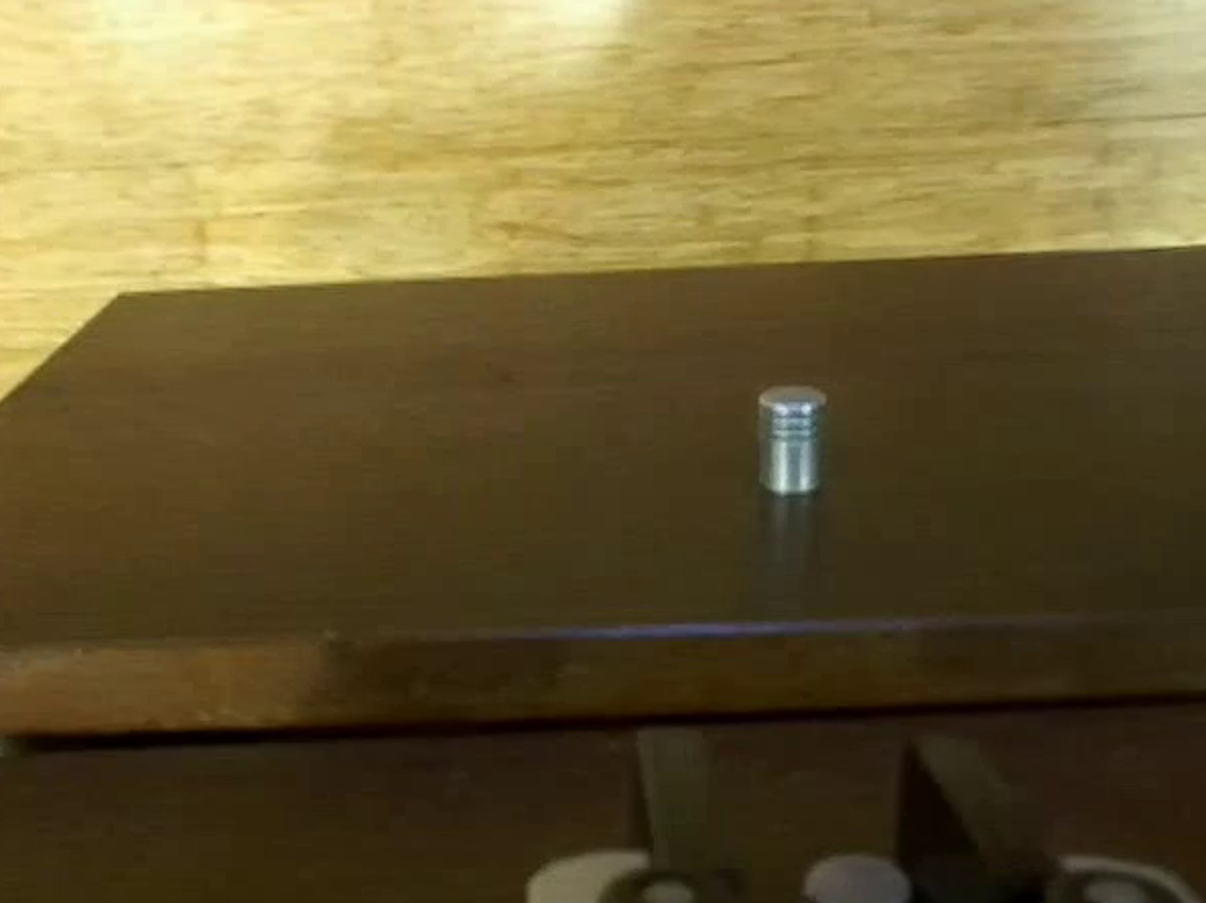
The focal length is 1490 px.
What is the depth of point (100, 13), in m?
1.088
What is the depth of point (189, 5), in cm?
108.3
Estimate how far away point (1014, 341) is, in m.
0.342
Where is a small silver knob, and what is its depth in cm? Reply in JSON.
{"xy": [790, 406], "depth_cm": 26.4}
